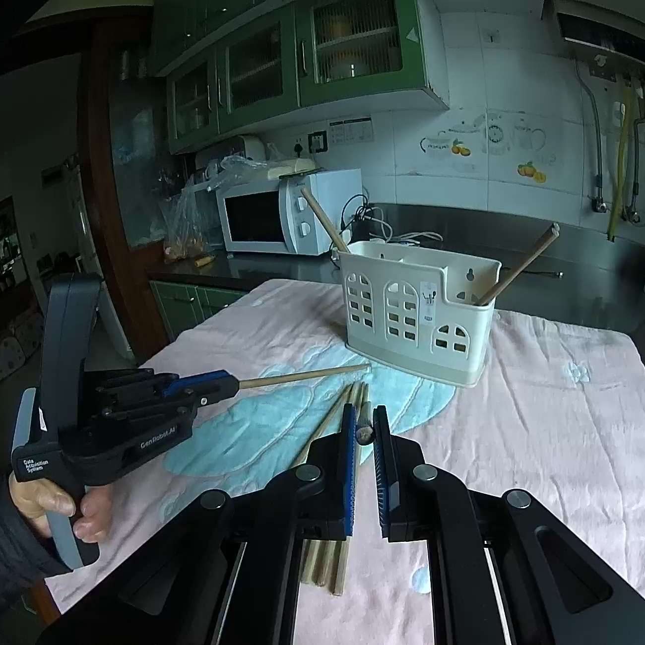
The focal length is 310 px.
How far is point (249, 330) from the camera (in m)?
0.499
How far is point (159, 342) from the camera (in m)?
1.203
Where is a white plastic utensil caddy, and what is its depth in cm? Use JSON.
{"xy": [412, 314], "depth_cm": 34.3}
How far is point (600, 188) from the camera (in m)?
0.652
